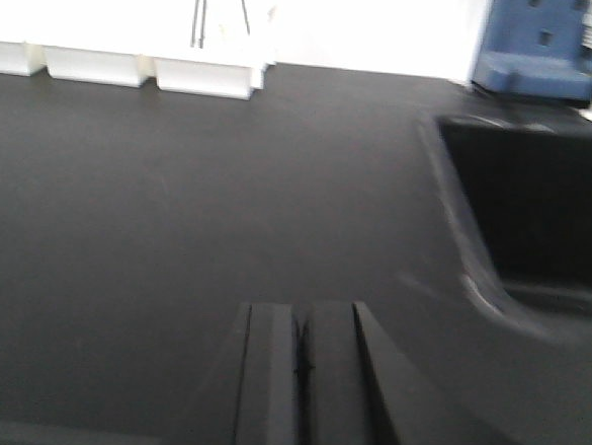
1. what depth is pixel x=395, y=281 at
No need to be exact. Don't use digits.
three hundred seventy-five millimetres
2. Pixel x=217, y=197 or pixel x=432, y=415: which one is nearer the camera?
pixel x=432, y=415
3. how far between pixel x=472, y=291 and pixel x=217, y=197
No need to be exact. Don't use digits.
two hundred thirty-eight millimetres
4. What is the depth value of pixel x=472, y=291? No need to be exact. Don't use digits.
three hundred sixty-eight millimetres
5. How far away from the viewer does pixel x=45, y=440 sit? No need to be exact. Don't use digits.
two hundred sixty millimetres
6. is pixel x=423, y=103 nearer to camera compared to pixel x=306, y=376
no
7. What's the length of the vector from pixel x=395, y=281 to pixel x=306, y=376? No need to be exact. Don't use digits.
two hundred ninety millimetres
